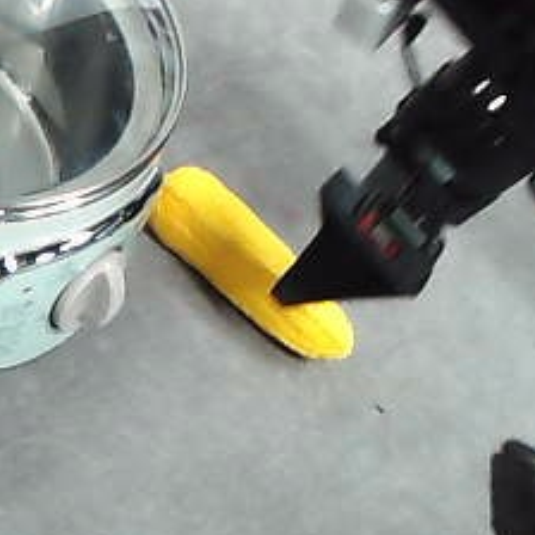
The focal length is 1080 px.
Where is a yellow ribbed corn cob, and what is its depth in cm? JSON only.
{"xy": [199, 220], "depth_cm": 56.6}
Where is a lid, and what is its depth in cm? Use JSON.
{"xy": [8, 60], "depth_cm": 51.6}
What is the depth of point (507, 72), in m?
0.437
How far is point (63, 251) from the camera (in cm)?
38.8
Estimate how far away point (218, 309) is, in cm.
57.2
